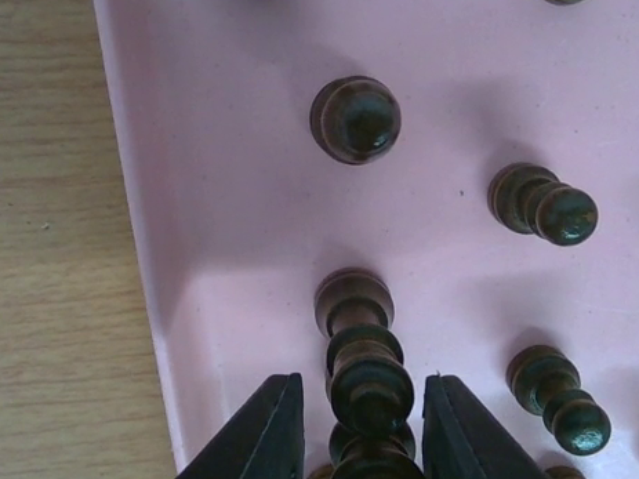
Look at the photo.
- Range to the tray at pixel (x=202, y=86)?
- Approximately 11 cm
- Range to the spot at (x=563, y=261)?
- Approximately 12 cm
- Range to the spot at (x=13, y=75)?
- Approximately 12 cm
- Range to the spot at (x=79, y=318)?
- Approximately 13 cm
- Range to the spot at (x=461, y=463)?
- Approximately 6 cm
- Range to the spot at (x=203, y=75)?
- Approximately 11 cm
